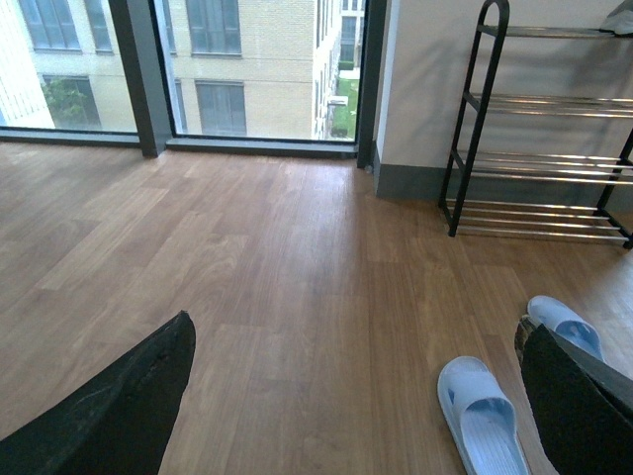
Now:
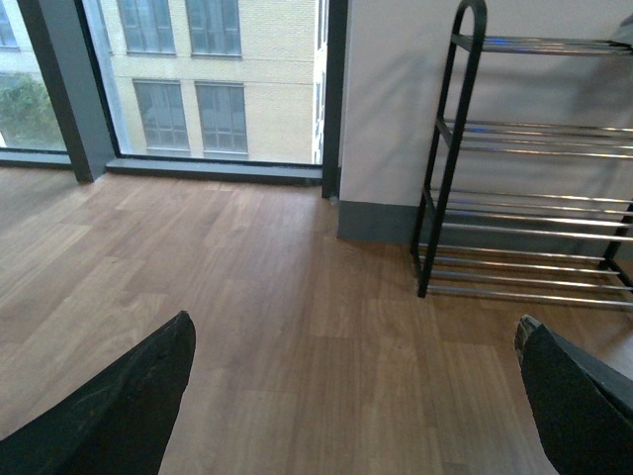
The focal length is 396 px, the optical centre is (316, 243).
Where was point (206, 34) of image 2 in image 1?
[206, 33]
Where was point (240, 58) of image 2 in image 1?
[240, 57]
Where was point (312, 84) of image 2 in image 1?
[311, 82]
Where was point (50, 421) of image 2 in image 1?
on the gripper
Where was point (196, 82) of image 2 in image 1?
[196, 81]
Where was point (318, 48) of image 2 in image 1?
[317, 47]
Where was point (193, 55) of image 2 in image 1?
[193, 55]
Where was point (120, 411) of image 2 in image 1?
on the gripper
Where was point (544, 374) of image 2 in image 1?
on the gripper
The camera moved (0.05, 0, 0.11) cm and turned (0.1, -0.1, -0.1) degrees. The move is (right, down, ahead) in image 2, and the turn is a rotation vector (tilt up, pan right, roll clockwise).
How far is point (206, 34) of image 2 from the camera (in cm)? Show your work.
In image 1: (206, 33)
Lens distortion: small
Without the rotation = (206, 33) rotated by (-0.1, 0.1, 0.1) degrees = (207, 34)
Disparity in x = 207 - 206 = 1 px, too small to triangulate
Depth by eye ≈ 132.0 cm
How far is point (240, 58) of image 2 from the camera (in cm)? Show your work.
In image 1: (240, 57)
Lens distortion: small
Without the rotation = (240, 57) rotated by (-0.1, 0.1, 0.1) degrees = (241, 58)
Disparity in x = 241 - 240 = 1 px, too small to triangulate
Depth by eye ≈ 134.6 cm
